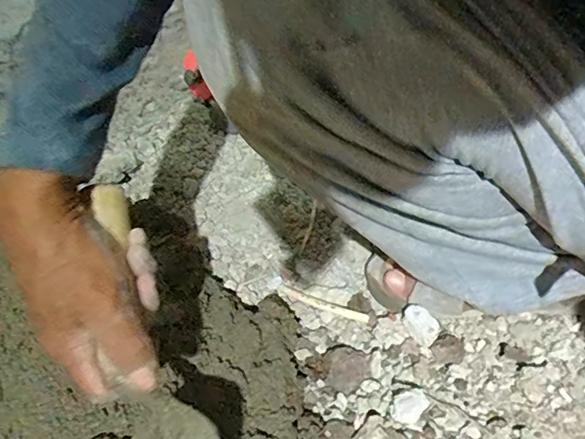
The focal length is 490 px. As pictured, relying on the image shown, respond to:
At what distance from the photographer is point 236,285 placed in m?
0.55

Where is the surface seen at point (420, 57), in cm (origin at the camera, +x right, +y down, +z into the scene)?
(5.7, -7.3, 22.0)

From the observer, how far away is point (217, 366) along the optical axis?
17.10 inches

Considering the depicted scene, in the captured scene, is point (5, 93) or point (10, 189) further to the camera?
point (5, 93)

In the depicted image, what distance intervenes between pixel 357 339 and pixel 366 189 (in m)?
0.24

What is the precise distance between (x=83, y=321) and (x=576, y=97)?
11.85 inches

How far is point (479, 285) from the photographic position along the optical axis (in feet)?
1.35

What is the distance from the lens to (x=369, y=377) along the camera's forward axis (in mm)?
451

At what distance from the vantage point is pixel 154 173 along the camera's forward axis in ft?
2.27

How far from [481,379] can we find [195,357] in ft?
0.86

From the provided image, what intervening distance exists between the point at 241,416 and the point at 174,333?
9.6 centimetres

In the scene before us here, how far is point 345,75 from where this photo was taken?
0.21 m

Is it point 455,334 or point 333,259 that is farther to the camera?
point 333,259

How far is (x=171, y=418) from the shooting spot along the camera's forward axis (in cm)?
32.8

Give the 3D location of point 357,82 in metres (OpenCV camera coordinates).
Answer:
(0.029, -0.061, 0.218)

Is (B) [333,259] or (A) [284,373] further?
(B) [333,259]

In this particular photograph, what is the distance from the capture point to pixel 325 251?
0.58 meters

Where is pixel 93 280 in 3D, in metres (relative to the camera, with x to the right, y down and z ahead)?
(-0.117, 0.036, 0.289)

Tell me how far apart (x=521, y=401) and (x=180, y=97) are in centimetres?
68.7

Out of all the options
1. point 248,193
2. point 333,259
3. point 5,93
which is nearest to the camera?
point 333,259

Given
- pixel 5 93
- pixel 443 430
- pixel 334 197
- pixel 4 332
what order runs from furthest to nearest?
1. pixel 5 93
2. pixel 4 332
3. pixel 443 430
4. pixel 334 197

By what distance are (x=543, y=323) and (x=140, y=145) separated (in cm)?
58.1

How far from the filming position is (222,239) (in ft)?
1.94
